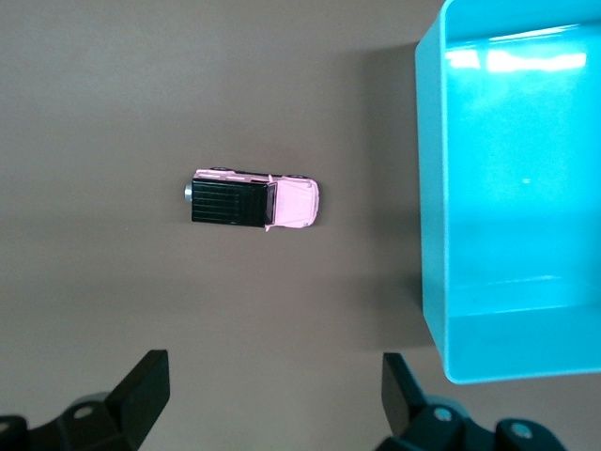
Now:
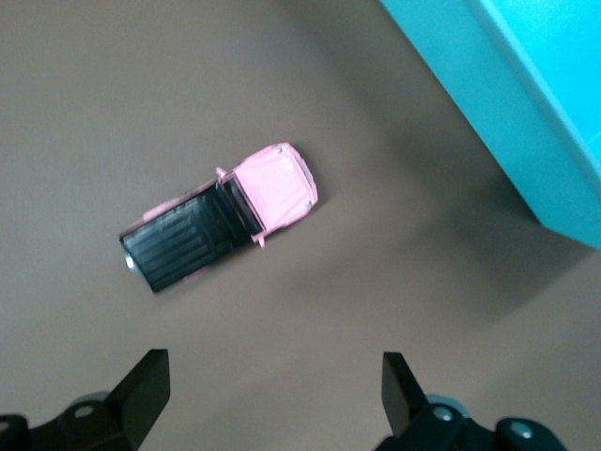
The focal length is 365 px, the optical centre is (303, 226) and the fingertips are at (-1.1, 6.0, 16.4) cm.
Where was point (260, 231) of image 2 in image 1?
[271, 223]
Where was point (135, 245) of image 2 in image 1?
[198, 186]
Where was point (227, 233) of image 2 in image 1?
[254, 215]
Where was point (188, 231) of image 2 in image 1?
[233, 201]
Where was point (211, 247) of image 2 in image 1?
[240, 217]
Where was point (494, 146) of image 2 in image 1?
[425, 259]
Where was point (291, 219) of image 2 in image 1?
[291, 226]
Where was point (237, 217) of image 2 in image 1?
[264, 209]
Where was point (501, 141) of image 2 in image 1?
[429, 261]
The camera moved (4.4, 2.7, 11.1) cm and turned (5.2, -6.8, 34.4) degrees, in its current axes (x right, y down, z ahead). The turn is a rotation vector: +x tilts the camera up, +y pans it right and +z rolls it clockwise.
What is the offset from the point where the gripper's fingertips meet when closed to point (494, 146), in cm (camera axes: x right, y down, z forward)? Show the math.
Same point in image 1: (425, 259)
Lens distortion: small
Corrected for the turn = (425, 259) rotated by (-5.2, 6.8, -34.4) degrees = (480, 201)
Disparity in y = 201 - 146 = 55 px
Pixels from centre = 201 - 226 = -25 px
Depth = (focal length * move down - pixels from centre * move ahead) / disparity = (365 * 2.7 - (-25) * 11.1) / 55 = (985.5 - (-277.5)) / 55 = 1263 / 55 = 23.0 cm
Right of the camera = (x - centre x) * depth / focal length = (494 - 303) * 23.0 / 365 = 12.0 cm
Down from the camera = (y - centre y) * depth / focal length = (146 - 226) * 23.0 / 365 = -5.0 cm
From the fingertips = (right, down, depth) - fingertips = (12.0, -5.0, 23.0) - (-1.1, 6.0, 16.4) = (13.1, -11.0, 6.6) cm
Between the fingers? no
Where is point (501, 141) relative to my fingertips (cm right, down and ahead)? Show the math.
Same point in image 1: (429, 261)
Lens distortion: small
Corrected for the turn = (429, 261) rotated by (-5.2, 6.8, -34.4) degrees = (485, 200)
Disparity in y = 200 - 141 = 59 px
Pixels from centre = 200 - 226 = -26 px
Depth = (focal length * move down - pixels from centre * move ahead) / disparity = (365 * 2.7 - (-26) * 11.1) / 59 = (985.5 - (-288.6)) / 59 = 1274.1 / 59 = 21.6 cm
Right of the camera: about 11.9 cm
Down from the camera: about -5.1 cm
From the fingertips = (right, down, depth) - fingertips = (11.9, -5.1, 21.6) - (-1.1, 6.0, 16.4) = (13.0, -11.1, 5.2) cm
Between the fingers? no
